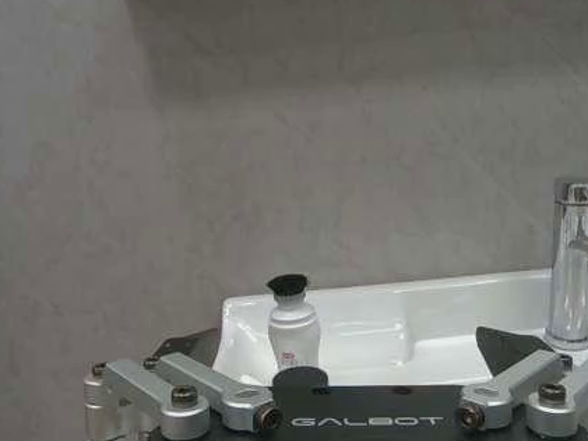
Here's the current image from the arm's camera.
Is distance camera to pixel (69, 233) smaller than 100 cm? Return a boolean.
true
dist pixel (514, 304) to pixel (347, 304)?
approximately 20.2 cm
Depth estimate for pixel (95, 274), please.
approximately 66.9 cm
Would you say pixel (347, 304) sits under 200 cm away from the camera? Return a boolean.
true
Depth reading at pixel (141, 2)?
approximately 61.5 cm
